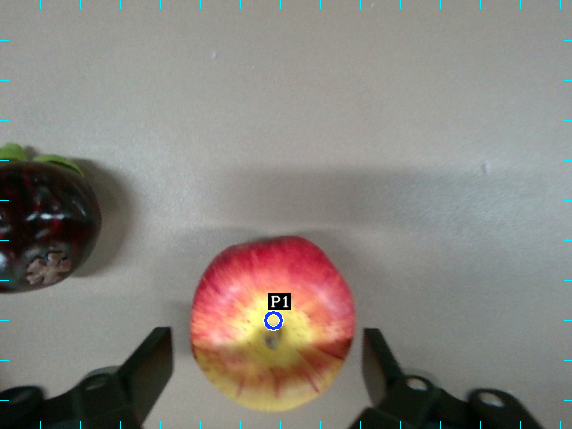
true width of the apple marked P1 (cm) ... 6.6
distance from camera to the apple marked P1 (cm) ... 13.1
